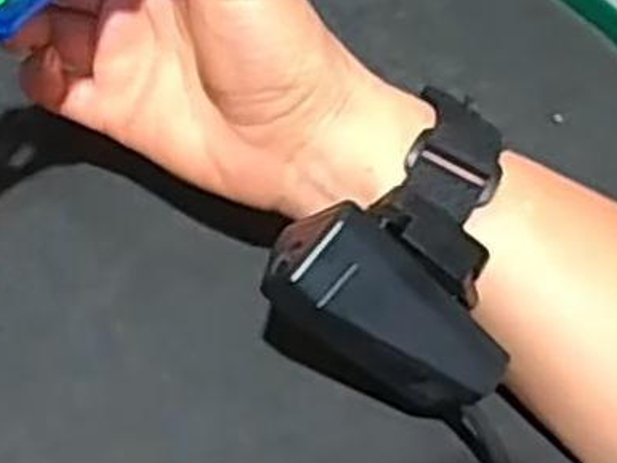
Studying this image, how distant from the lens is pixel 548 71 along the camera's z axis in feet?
1.652

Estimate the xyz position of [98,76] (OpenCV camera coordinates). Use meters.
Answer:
(-0.074, -0.055, 0.348)

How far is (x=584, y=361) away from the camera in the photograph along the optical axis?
1.021 feet

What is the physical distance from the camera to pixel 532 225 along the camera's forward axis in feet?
1.039

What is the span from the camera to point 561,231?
31.7 cm

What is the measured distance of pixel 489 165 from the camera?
1.052 feet

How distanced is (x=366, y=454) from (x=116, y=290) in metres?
0.103

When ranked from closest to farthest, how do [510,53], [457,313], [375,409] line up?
[457,313]
[375,409]
[510,53]

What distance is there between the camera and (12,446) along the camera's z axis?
0.295 m

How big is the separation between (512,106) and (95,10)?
0.708ft

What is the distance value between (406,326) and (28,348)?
12.5 centimetres

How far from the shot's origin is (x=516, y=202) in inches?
12.59

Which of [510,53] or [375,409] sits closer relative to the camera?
[375,409]

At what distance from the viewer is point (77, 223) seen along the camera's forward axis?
14.74 inches

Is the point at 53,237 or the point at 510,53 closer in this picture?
the point at 53,237

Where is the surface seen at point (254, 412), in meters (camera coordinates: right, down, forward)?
(-0.018, 0.059, 0.327)

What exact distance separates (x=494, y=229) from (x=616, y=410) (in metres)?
0.062

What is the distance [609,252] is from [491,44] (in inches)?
8.36

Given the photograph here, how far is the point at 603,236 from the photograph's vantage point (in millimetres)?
322

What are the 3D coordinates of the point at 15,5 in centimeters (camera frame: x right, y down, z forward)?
(-8.7, -6.8, 28.8)

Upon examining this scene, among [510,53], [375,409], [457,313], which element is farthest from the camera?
[510,53]
